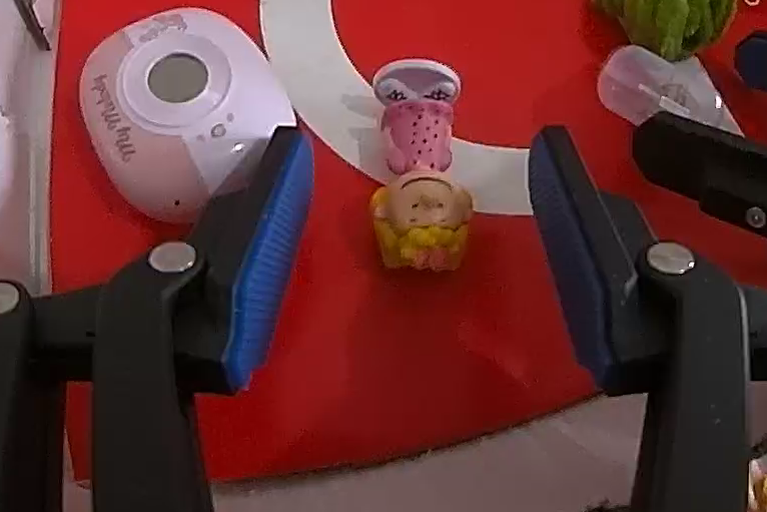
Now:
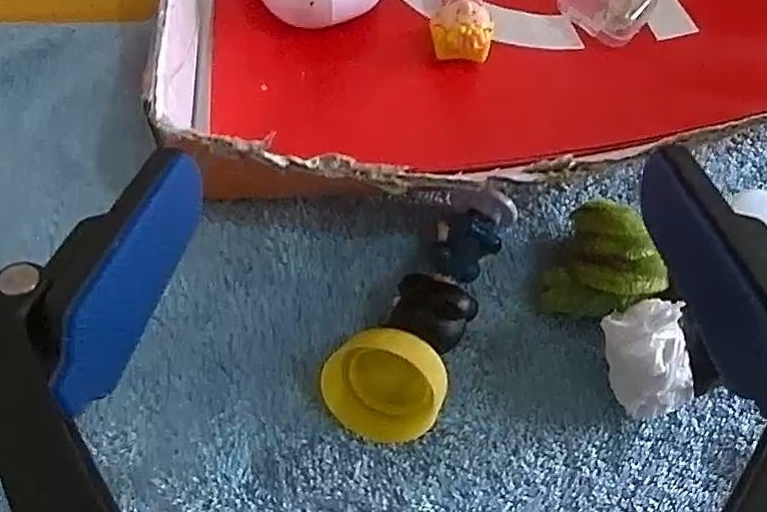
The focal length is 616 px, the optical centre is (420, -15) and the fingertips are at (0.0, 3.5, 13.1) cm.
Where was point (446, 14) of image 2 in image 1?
[396, 202]
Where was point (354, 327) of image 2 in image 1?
out of view
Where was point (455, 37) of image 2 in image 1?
[412, 247]
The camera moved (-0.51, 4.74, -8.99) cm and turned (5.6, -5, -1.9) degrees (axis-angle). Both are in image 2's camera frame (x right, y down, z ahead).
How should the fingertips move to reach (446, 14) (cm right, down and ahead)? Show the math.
Match in image 1: (396, 202)
Lens distortion: small
Corrected for the turn = (396, 202) rotated by (-5.6, 5, 1.9) degrees = (441, 272)
Disparity in y = 272 − 14 = 258 px
Pixels from centre = 272 − (-15) = 287 px
Depth = (focal length × move down − pixels from centre × move ahead) ÷ disparity = (616 × 4.74 − 287 × (-8.99)) ÷ 258 = (2919.84 − (-2580.13)) ÷ 258 = 5499.97 ÷ 258 = 21.3 cm
Right of the camera = (x − centre x) × depth ÷ focal length = (446 − 420) × 21.3 ÷ 616 = 0.9 cm
Down from the camera = (y − centre y) × depth ÷ focal length = (14 − (-15)) × 21.3 ÷ 616 = 1.0 cm
Offset = (right, down, depth) − fingertips = (0.9, 1.0, 21.3) − (0.0, 3.5, 13.1) = (0.9, -2.5, 8.2) cm
Would closing now pinch that exact spot? no
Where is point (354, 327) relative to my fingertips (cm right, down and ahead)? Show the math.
Match in image 1: out of view, so can't triangulate
Depth ≈ 14.9 cm
Right of the camera ≈ -1.8 cm
Down from the camera ≈ 9.3 cm
Offset = (right, down, depth) − fingertips = (-1.8, 9.3, 14.9) − (0.0, 3.5, 13.1) = (-1.8, 5.8, 1.8) cm
Would closing now pinch that exact spot? no
